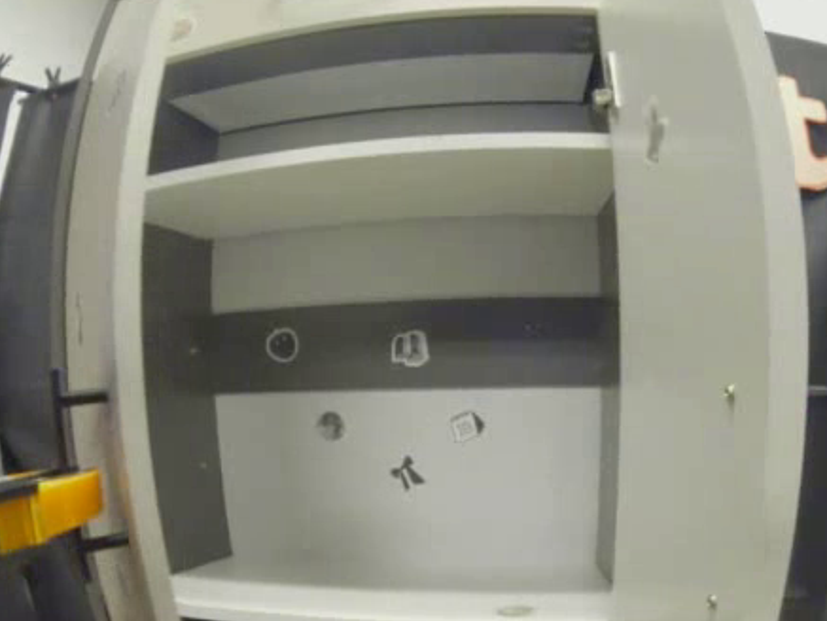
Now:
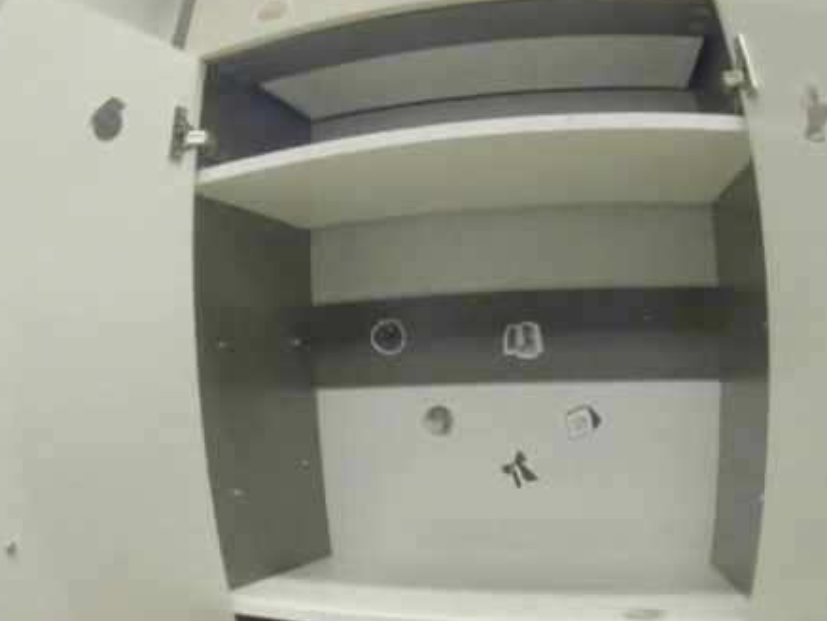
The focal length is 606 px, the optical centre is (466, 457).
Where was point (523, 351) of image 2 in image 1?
[410, 359]
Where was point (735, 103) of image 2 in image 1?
[604, 120]
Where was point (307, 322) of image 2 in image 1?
[205, 331]
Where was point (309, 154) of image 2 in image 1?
[200, 175]
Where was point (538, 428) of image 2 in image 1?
[425, 433]
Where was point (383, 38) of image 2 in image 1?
[282, 59]
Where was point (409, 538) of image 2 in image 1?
[304, 538]
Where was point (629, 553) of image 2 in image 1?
[514, 553]
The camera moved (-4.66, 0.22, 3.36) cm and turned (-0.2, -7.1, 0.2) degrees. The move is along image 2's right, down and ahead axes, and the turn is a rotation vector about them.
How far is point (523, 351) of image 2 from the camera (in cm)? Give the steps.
In image 1: (410, 359)
Lens distortion: too large to triangulate
Depth by eye ~ 72.7 cm
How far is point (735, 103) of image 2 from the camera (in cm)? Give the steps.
In image 1: (604, 120)
Lens distortion: too large to triangulate
Depth by eye ~ 37.5 cm
